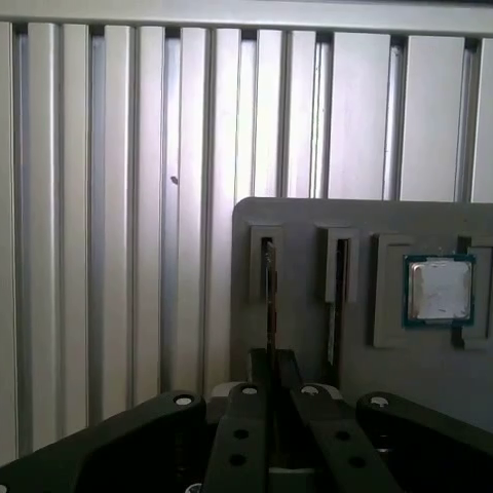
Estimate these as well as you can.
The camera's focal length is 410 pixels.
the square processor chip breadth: 0.034 metres
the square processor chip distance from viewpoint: 0.200 metres
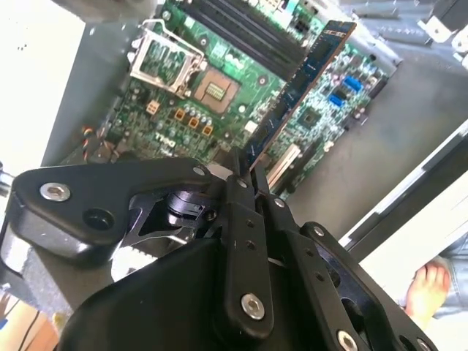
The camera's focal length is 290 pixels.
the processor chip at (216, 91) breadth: 0.040 metres
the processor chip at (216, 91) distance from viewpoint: 0.328 metres
